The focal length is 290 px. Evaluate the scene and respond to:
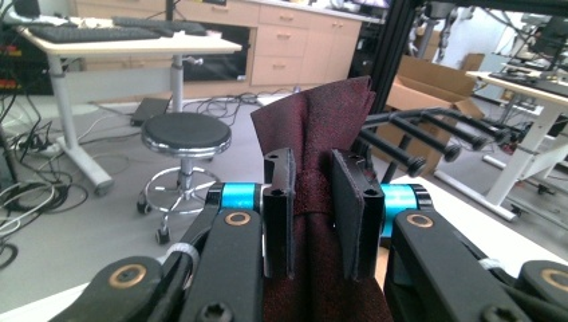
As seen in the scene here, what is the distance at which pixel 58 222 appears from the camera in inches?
43.07

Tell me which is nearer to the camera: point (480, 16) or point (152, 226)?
point (152, 226)

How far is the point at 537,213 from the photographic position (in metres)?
1.687

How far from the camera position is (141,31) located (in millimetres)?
1275

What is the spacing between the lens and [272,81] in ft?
9.275

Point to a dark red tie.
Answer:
(315, 195)

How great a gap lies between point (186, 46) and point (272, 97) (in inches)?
62.60

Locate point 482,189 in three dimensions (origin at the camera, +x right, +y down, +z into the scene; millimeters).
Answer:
(1324, 197, 1901)

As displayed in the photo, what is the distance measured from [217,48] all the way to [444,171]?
5.661 ft

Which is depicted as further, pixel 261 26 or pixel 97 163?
pixel 261 26

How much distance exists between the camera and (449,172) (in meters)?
2.046

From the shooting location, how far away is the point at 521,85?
60.73 inches

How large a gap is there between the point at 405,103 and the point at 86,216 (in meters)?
1.749

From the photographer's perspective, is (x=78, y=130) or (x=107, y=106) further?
(x=107, y=106)

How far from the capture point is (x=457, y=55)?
424.0 cm

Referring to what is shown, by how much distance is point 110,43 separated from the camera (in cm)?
108.1

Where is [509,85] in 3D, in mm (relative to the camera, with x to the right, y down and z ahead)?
(1211, -398, 1532)

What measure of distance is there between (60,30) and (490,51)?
18.370ft
